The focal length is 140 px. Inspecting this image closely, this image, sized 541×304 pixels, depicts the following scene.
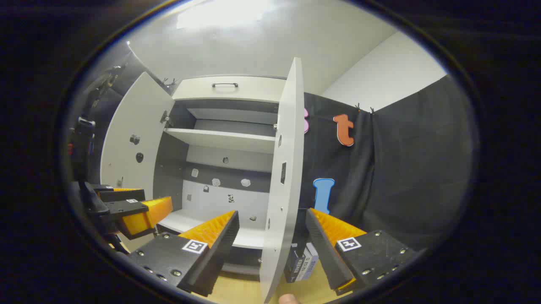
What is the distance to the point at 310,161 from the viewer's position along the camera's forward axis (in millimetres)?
786

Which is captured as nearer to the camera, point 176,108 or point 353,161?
point 176,108

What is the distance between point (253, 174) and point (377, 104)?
48.13 inches

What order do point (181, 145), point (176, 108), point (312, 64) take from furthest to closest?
point (312, 64)
point (181, 145)
point (176, 108)

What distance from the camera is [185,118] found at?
0.573 meters

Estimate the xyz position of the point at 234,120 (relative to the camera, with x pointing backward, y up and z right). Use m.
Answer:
(-0.726, 0.222, -0.209)

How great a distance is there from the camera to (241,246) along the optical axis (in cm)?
44.2

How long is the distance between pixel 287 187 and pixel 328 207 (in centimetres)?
72.8

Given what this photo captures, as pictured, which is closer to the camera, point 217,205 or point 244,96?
point 244,96

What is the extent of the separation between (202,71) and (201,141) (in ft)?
5.393

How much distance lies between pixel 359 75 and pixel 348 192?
146.9 cm

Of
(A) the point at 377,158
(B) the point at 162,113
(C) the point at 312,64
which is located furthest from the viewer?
(C) the point at 312,64

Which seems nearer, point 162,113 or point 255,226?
point 162,113

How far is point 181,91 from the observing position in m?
0.440

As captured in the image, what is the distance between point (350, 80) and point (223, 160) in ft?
5.717

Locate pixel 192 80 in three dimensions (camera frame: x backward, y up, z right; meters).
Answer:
(-0.460, 0.402, -0.372)

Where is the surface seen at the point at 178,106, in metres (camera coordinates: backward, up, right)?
(-0.480, 0.256, -0.426)

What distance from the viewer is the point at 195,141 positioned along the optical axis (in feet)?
1.959

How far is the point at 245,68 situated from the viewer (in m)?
1.447

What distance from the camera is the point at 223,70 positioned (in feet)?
4.722

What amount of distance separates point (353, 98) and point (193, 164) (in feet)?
5.380

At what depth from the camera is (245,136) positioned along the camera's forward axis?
1.495 feet

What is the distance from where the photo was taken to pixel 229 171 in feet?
2.336
